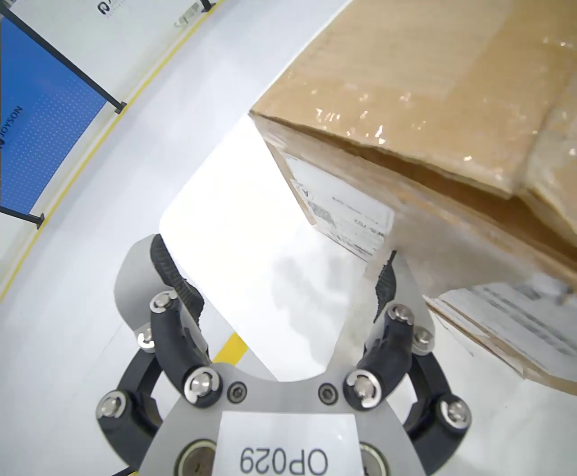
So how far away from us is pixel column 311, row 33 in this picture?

1376 mm

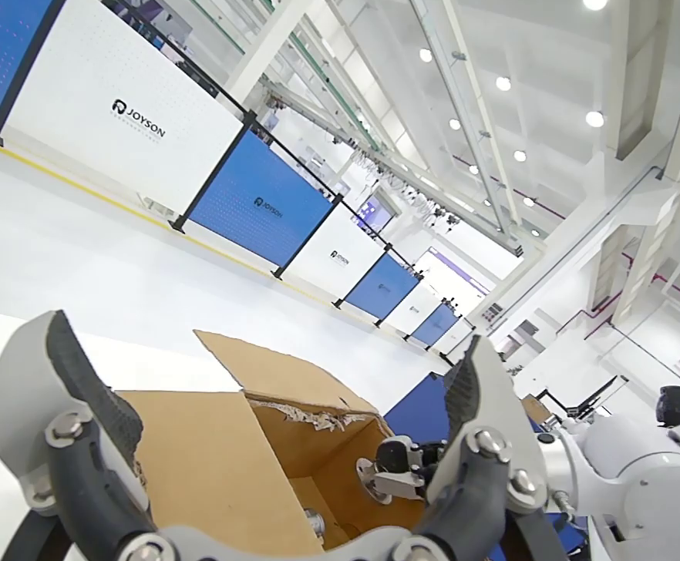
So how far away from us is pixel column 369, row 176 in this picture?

9269 mm

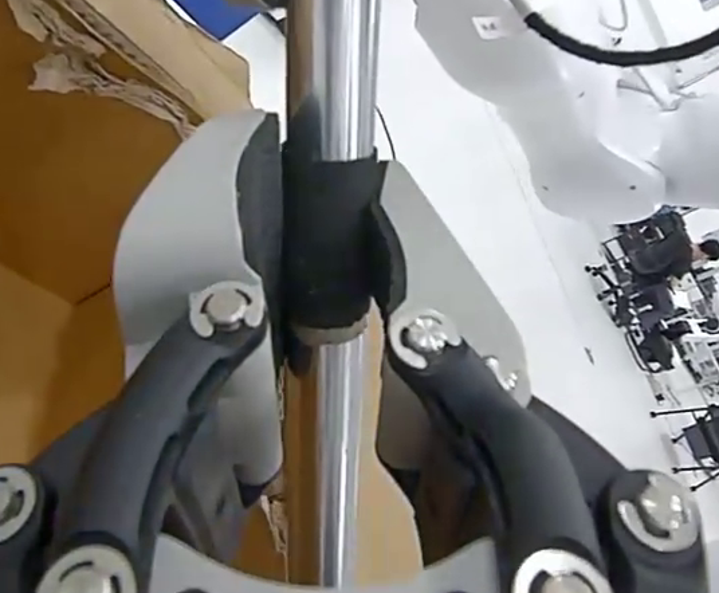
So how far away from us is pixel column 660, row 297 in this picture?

6252 mm

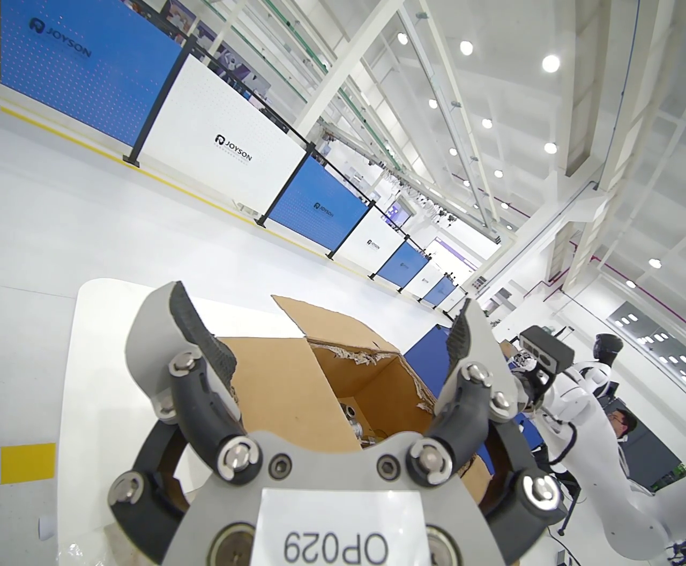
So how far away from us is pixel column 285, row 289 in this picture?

2356 mm

